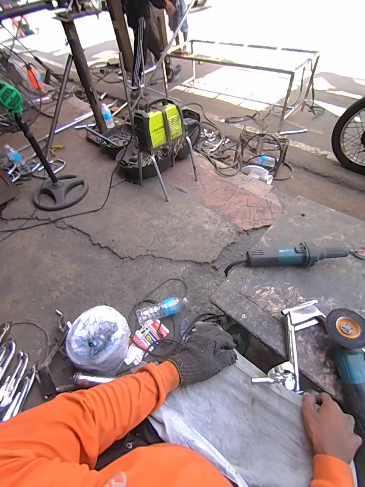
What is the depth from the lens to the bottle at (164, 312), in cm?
110.1
